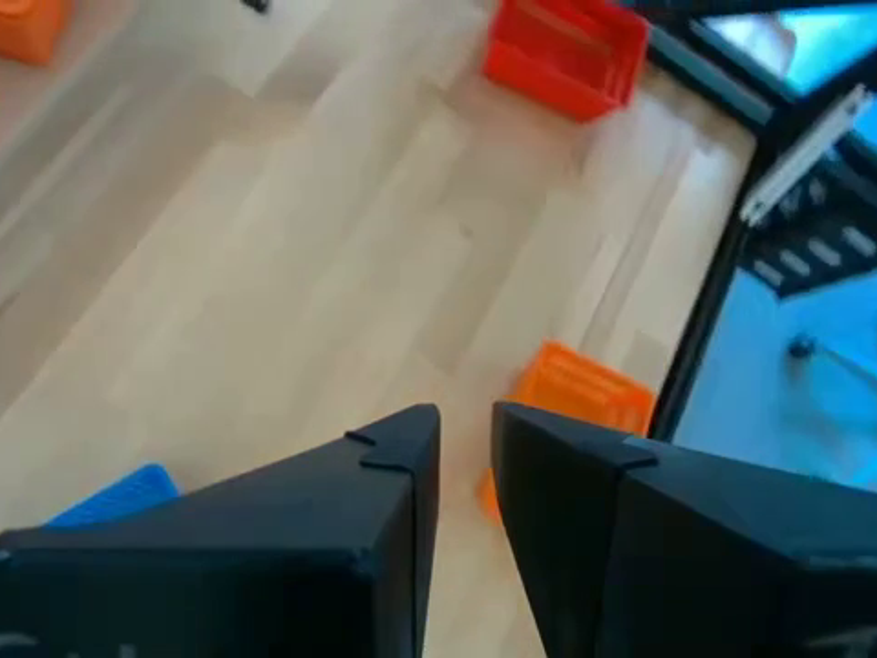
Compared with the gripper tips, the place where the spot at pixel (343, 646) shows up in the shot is lower.
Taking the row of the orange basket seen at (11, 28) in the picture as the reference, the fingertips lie below it.
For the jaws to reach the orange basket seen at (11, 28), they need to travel 21.1 cm to the left, 10.1 cm up and 23.6 cm forward.
